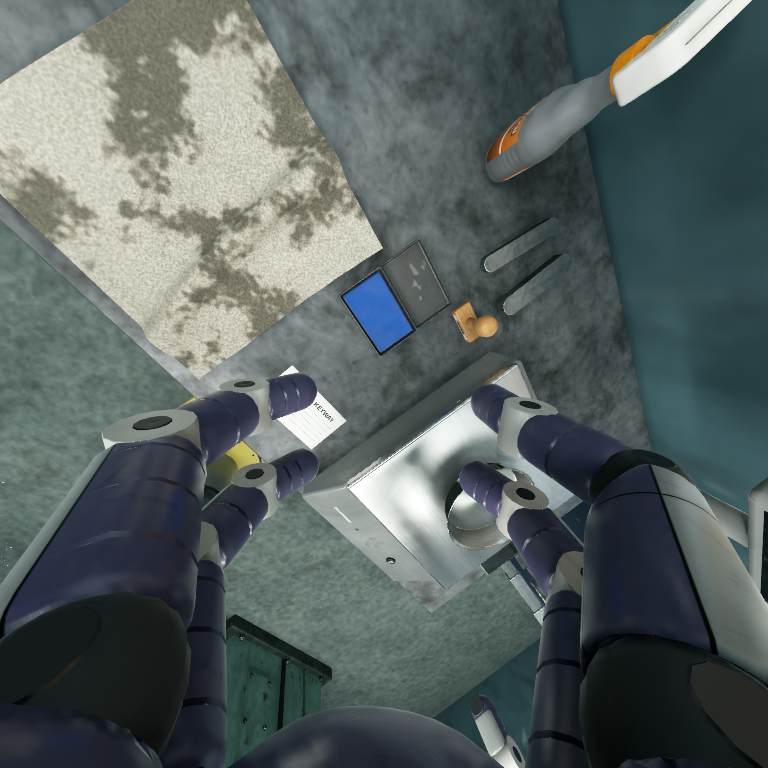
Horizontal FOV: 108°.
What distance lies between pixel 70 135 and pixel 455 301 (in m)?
0.482

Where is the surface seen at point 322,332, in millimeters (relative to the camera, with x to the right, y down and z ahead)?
(-91, -76, 414)

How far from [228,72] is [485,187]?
0.336 metres

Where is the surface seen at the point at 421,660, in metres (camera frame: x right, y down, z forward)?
(0.311, 2.292, 2.311)

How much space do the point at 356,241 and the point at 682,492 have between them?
39.8 cm

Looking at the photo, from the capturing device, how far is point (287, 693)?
65.94 inches

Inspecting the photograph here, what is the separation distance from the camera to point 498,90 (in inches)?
14.61

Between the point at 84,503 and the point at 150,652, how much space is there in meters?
0.042

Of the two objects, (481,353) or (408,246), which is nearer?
(408,246)

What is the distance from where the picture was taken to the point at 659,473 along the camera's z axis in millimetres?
87

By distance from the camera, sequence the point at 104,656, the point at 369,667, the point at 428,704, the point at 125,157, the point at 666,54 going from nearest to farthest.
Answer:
1. the point at 104,656
2. the point at 666,54
3. the point at 125,157
4. the point at 369,667
5. the point at 428,704

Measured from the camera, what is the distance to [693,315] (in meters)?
0.447

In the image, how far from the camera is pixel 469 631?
2.352 m

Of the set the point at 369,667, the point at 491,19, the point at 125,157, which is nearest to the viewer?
the point at 125,157

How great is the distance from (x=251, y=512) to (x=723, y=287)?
635mm

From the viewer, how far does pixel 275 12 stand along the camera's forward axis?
29.6 centimetres

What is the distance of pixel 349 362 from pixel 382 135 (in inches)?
11.79

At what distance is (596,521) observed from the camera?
79mm

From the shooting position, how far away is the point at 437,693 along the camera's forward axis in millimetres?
2546

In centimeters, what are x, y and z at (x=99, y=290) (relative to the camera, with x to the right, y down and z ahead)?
(-34.0, -11.2, 33.4)

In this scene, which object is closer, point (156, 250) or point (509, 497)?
point (509, 497)

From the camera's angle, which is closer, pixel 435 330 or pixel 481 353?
pixel 435 330

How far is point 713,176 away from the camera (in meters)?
0.336
